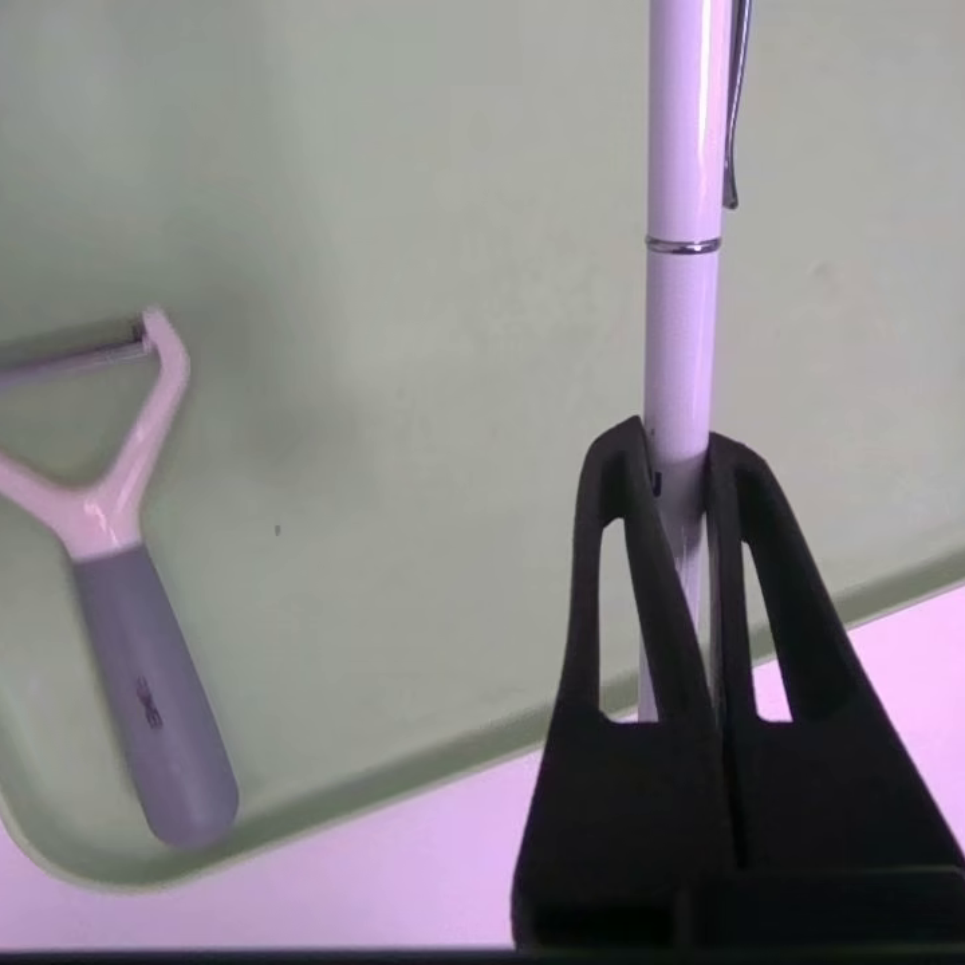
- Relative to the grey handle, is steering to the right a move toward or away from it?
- Away from.
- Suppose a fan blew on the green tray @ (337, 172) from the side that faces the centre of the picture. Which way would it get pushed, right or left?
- Left.
